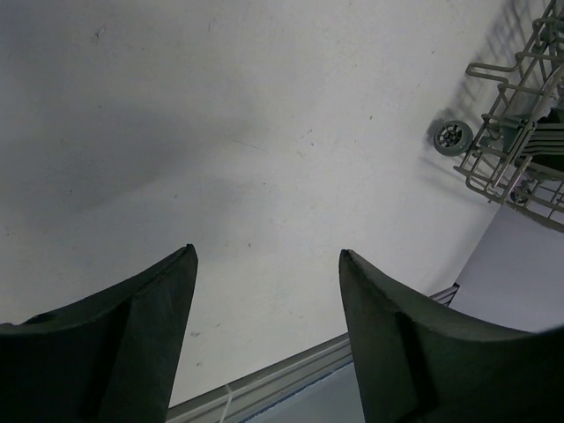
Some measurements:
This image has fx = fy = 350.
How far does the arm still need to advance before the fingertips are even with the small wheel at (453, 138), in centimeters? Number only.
19
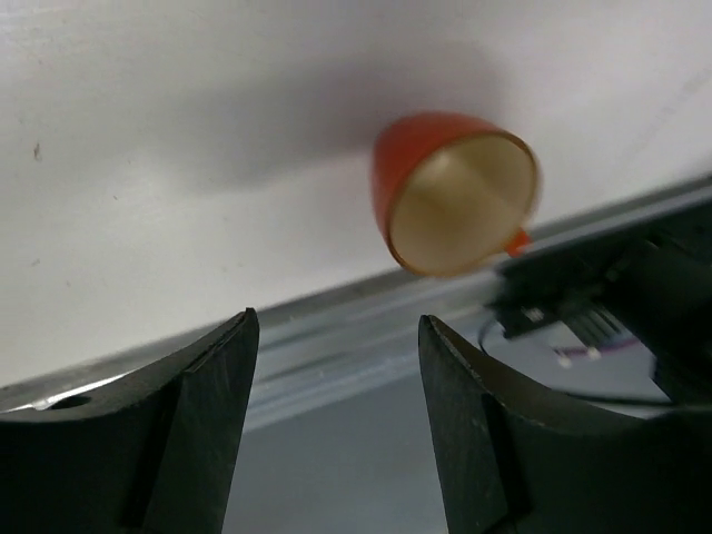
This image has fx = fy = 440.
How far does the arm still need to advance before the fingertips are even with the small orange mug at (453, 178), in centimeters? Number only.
4
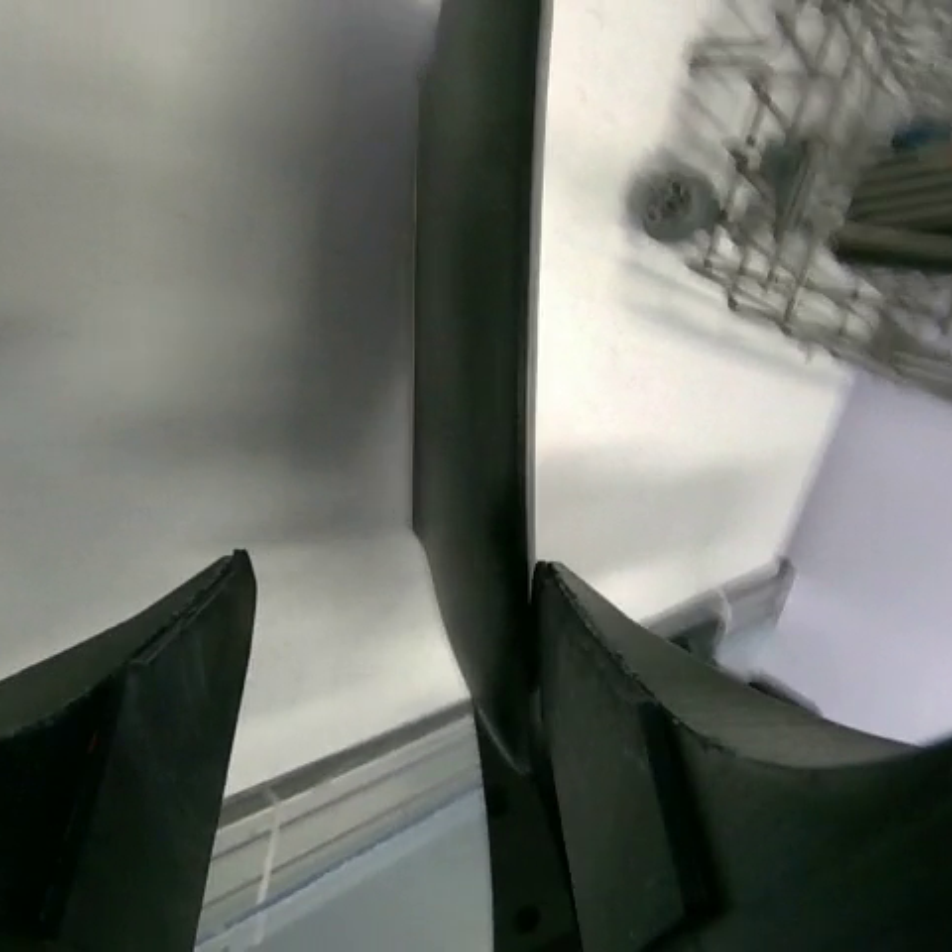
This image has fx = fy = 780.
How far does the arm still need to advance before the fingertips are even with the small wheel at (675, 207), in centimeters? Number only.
25
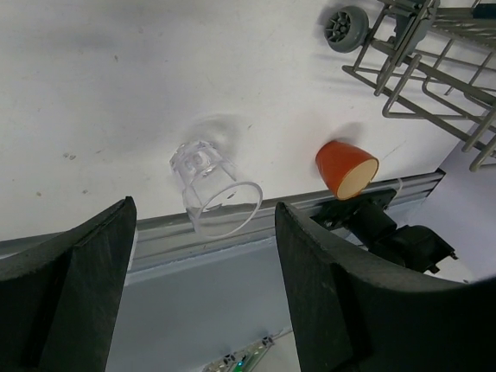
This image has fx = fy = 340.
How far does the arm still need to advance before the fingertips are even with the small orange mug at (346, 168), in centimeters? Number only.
16
